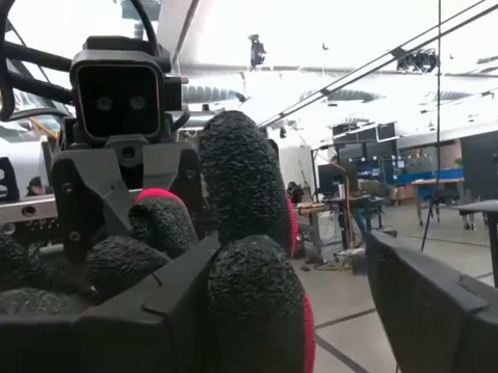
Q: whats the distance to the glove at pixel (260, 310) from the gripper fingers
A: 4.3cm
